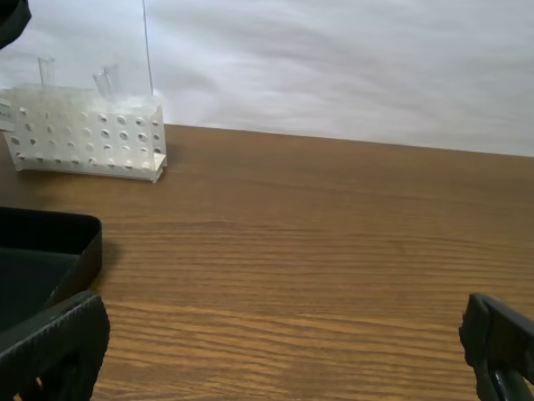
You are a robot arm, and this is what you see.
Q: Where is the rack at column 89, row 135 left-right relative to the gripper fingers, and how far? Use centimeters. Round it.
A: Best guess: 24 cm left.
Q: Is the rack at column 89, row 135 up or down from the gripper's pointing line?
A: Go down.
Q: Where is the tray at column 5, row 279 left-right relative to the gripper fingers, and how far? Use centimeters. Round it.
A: Best guess: 24 cm left.
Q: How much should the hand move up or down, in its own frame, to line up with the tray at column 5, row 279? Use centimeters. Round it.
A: It's 13 cm down in the gripper's frame.
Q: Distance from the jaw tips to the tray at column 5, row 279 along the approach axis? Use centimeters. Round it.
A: I'd say 17 cm.
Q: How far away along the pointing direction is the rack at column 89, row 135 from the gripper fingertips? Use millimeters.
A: The rack at column 89, row 135 is 342 mm ahead.
